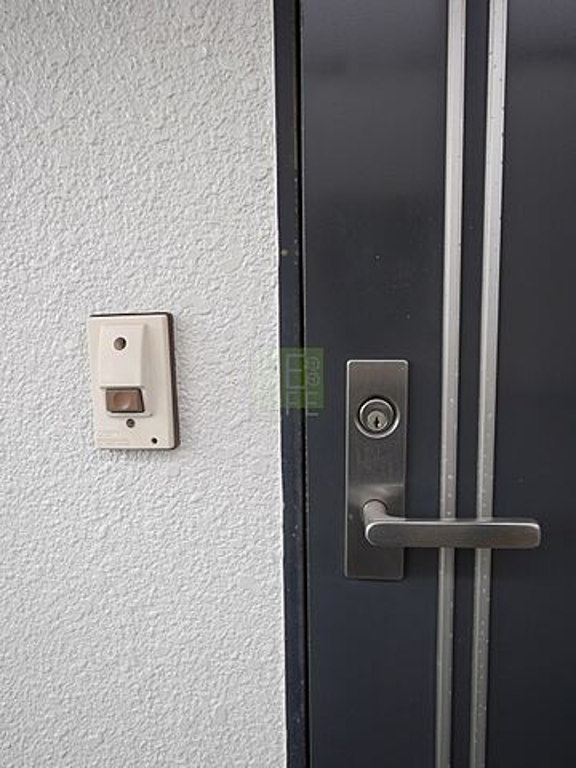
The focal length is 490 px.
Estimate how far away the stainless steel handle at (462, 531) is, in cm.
39.2
